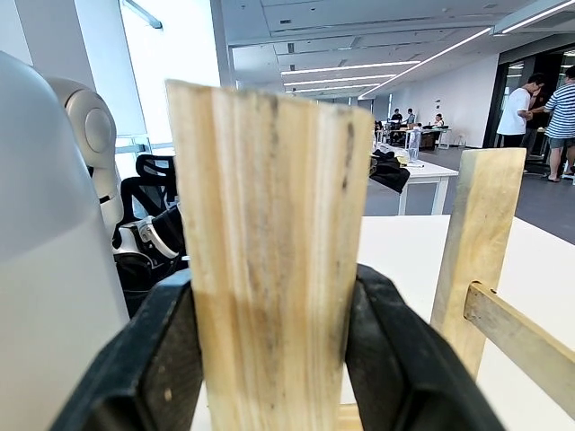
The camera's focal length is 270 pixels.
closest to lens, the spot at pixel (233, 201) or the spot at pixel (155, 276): the spot at pixel (233, 201)
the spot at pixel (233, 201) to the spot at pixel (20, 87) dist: 0.180m
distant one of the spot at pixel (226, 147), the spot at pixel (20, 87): the spot at pixel (20, 87)
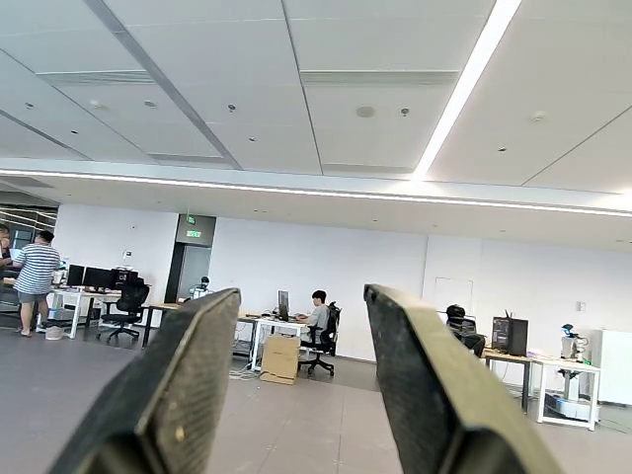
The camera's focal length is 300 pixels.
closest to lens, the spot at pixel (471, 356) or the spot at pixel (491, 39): the spot at pixel (471, 356)
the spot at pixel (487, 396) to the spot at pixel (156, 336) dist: 0.069m
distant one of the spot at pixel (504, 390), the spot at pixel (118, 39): the spot at pixel (118, 39)
